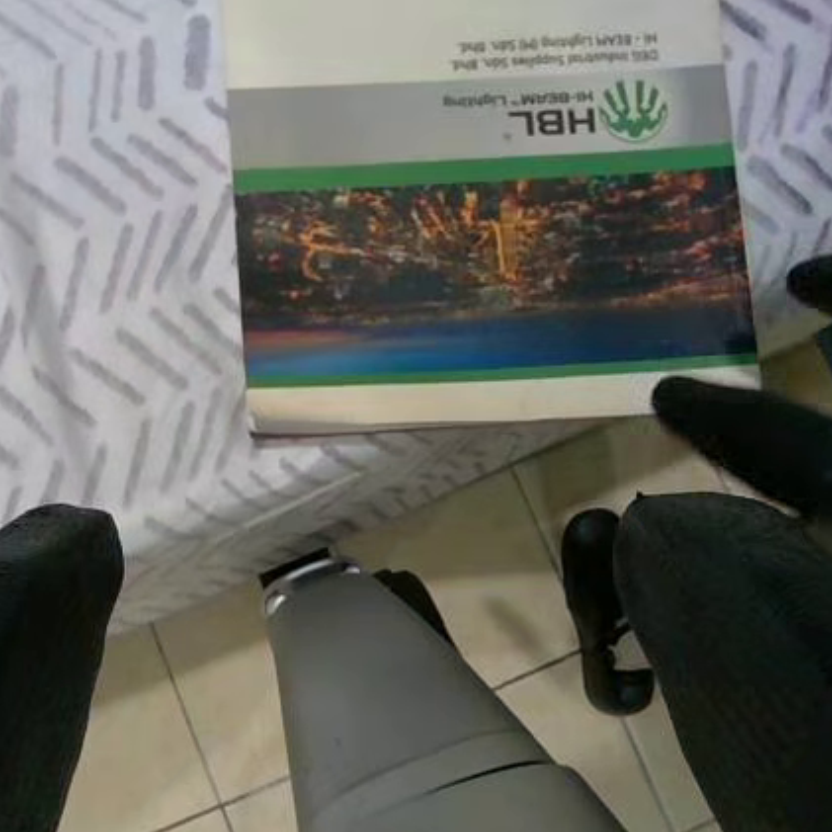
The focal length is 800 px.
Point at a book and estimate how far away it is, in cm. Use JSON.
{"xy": [491, 212], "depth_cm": 30.1}
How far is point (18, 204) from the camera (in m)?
0.295
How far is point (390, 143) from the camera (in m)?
0.301
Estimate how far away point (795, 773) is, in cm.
6.5
